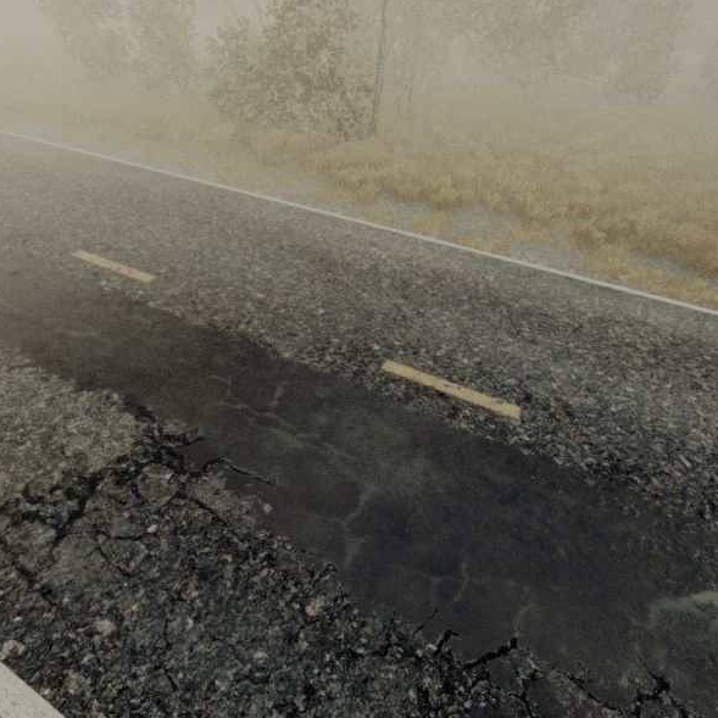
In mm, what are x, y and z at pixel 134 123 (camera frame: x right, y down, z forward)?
(-7032, -7355, 12287)

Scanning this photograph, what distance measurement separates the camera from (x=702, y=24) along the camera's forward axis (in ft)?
95.8

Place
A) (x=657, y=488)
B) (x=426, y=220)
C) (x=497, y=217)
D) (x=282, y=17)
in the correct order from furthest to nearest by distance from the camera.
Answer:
(x=282, y=17), (x=497, y=217), (x=426, y=220), (x=657, y=488)

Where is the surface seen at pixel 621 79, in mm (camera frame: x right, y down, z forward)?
(12360, -13165, 18850)

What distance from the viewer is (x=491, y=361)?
15.0 feet

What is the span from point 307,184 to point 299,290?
197 inches

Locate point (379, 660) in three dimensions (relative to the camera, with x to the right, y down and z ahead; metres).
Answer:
(0.13, 1.92, 2.45)

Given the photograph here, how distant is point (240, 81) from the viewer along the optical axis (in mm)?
11429

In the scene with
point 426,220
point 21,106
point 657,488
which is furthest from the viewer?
point 21,106

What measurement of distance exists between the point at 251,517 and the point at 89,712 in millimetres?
1373

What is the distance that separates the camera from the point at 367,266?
6.11 metres

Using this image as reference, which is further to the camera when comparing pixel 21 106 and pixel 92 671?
pixel 21 106

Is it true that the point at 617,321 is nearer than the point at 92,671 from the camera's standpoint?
No

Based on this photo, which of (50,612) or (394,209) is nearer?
(50,612)

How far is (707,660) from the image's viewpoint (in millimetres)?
2535

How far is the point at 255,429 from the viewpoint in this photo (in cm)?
366

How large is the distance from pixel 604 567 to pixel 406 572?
4.91 ft

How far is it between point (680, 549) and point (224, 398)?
13.5 feet

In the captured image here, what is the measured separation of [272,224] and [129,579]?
5.87m

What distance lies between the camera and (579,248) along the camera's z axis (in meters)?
7.56

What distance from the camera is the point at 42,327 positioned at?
14.9ft

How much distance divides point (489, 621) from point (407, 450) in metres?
1.41

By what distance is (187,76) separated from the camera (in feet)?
48.9
